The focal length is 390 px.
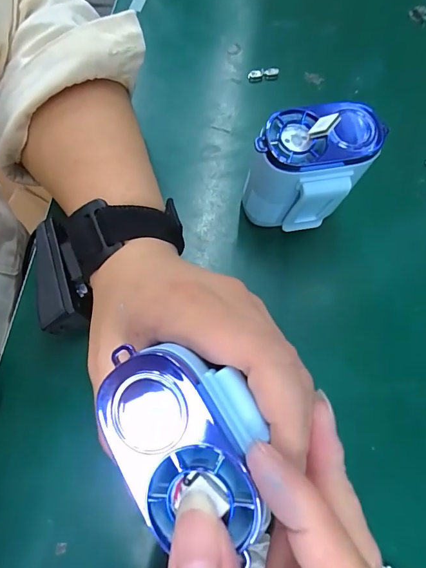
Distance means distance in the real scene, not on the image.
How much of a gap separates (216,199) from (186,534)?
0.737 ft

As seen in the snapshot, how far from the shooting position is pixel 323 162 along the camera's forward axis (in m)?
0.216

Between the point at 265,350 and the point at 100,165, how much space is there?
0.485ft

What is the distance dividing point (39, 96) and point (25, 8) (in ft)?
0.227

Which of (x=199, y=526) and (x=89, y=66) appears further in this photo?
(x=89, y=66)

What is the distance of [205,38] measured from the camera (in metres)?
0.337

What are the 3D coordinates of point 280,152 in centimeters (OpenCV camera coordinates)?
(3.7, -7.2, 21.6)

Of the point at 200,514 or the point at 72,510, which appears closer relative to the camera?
the point at 200,514

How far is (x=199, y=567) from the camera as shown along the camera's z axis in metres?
0.108

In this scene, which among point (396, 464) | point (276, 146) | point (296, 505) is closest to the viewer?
point (296, 505)

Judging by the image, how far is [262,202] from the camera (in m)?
0.258

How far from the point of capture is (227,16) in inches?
13.85

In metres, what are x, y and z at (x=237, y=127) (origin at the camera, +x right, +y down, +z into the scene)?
(0.019, -0.127, 0.313)

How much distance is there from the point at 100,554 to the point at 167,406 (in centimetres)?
15.8

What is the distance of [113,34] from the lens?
0.220 meters

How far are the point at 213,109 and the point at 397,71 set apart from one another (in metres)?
0.199

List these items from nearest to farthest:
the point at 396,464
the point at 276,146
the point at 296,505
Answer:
the point at 296,505 → the point at 276,146 → the point at 396,464

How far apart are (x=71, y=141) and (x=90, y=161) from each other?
18mm

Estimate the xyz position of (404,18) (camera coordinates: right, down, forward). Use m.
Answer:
(0.174, -0.244, 0.366)

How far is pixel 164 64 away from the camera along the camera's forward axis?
324mm

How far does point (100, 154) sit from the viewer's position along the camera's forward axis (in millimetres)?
219

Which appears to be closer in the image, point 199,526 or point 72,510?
point 199,526

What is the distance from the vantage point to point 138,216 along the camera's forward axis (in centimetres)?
20.9
